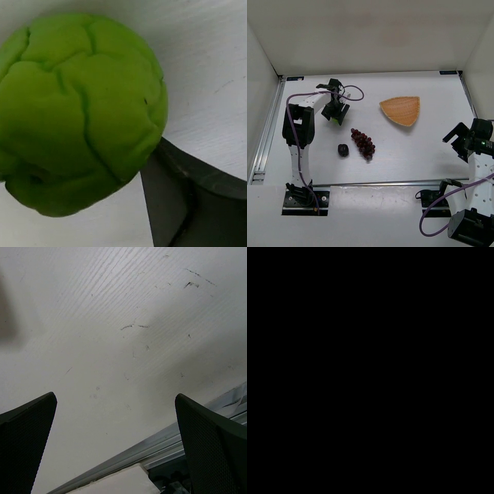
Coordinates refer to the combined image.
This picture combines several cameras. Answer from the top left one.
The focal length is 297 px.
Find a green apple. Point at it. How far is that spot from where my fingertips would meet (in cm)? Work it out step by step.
Where the fingertips would meet: pixel (70, 132), depth ≈ 14.9 cm
Green apple: pixel (70, 111), depth ≈ 8.4 cm
Ahead = object depth − fingertip depth = 8.4 − 14.9 = -6.5 cm
Right of the fingertips ≈ 0.2 cm
Down from the fingertips ≈ -1.3 cm
Straight-line distance = √(ahead² + right² + down²) = √((-6.5)² + 0.2² + (-1.3)²) = 6.6 cm
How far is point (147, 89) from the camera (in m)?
0.093
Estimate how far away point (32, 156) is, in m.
0.087
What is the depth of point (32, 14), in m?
0.119
